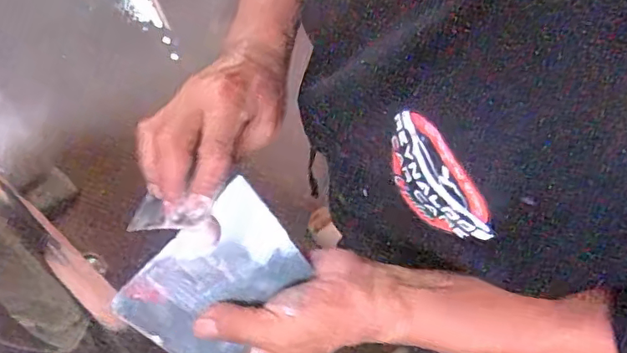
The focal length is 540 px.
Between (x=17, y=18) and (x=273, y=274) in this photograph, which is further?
(x=17, y=18)

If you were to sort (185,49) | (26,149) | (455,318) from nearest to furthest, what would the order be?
1. (455,318)
2. (26,149)
3. (185,49)

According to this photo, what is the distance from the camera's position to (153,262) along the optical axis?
14.41 inches

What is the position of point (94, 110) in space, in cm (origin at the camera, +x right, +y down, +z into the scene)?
(-70.2, -21.0, 178.3)

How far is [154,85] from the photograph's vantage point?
1919mm

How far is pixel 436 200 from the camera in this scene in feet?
0.962

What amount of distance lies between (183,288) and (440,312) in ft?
0.572

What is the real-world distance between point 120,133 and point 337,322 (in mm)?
1592

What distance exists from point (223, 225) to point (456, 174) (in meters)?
0.174

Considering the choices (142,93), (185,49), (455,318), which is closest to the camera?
(455,318)

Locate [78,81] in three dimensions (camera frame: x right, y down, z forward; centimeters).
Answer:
(-75.4, -30.4, 178.3)

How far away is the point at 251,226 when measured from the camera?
371 millimetres

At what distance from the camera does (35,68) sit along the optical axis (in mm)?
1715

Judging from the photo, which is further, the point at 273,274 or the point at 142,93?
the point at 142,93

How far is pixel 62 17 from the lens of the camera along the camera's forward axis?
179.8 centimetres

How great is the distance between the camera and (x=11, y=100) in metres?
1.640

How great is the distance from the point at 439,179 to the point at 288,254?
13.4 cm

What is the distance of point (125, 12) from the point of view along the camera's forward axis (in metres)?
1.808

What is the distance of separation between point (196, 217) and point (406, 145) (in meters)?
0.148

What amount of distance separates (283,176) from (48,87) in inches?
60.25

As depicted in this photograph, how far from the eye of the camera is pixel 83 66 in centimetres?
180.2

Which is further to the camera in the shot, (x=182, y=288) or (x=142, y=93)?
(x=142, y=93)

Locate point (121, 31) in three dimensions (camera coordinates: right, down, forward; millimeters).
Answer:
(-657, -497, 1905)
